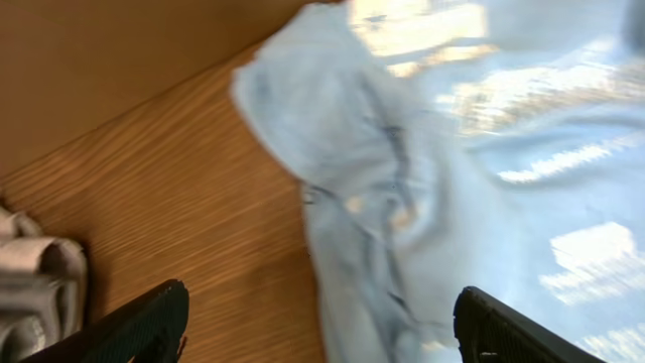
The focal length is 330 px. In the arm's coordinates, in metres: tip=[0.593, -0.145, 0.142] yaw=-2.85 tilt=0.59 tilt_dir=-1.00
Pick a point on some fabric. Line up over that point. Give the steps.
Fabric: pixel (467, 161)
Where the gripper would land: (357, 251)
Offset right in the image: about 0.075 m
Offset up in the image: about 0.063 m
Image right, in the arm's axes = (cos(yaw), sin(yaw)) = (cos(-2.85), sin(-2.85)) = (-0.958, -0.287)
Image up, in the arm's axes = (-sin(yaw), cos(yaw)) = (0.287, -0.958)
Move = offset right * image right + offset up * image up = 0.075 * (-0.958, -0.287) + 0.063 * (0.287, -0.958) = (-0.054, -0.082) m
New position = tip + move = (0.593, -0.145) + (-0.054, -0.082) = (0.539, -0.227) m
Length of the move = sqrt((-0.054)^2 + (-0.082)^2) = 0.098 m
Lined up before moving (within 0.02 m)? 0.098 >= 0.02, so no
